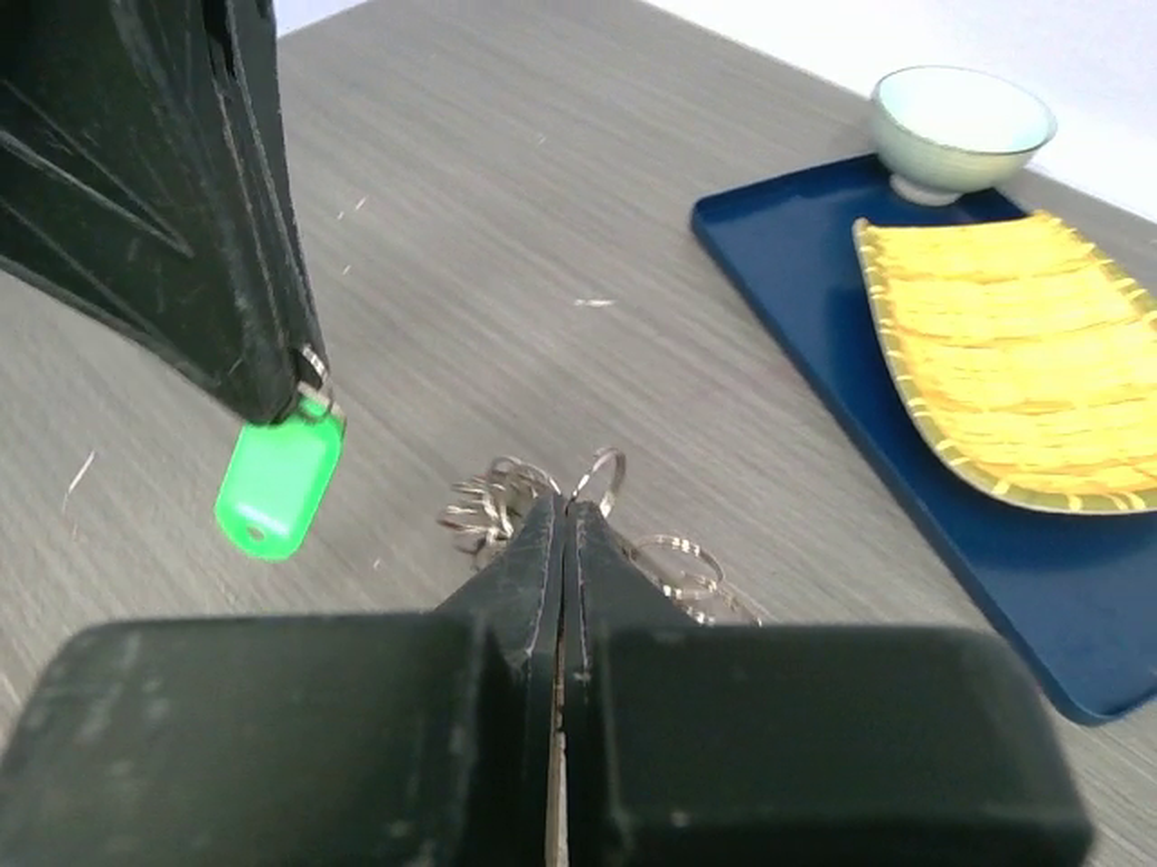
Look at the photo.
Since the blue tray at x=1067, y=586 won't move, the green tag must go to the right in the image to meet it.
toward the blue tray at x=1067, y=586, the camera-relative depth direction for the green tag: farther
